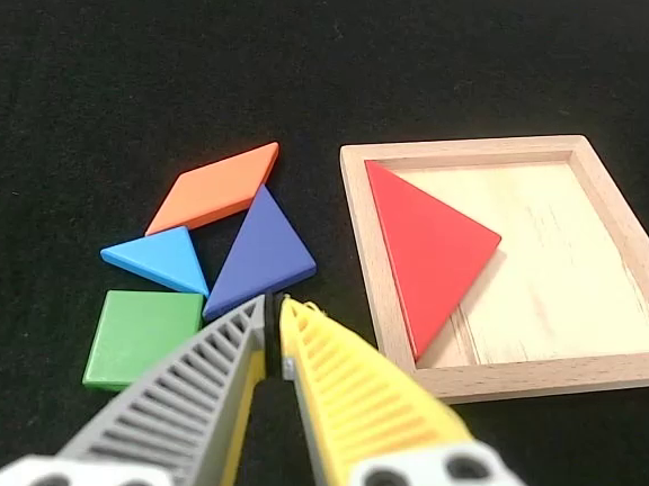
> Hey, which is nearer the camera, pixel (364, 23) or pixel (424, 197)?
pixel (424, 197)
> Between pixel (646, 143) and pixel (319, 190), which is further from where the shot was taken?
pixel (646, 143)
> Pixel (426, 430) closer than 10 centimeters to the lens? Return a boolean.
true
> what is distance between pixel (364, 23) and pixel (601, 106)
13.5 centimeters
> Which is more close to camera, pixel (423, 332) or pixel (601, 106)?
pixel (423, 332)
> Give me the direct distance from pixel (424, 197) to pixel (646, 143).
12.8 centimeters
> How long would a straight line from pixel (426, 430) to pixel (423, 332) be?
9.8 centimeters
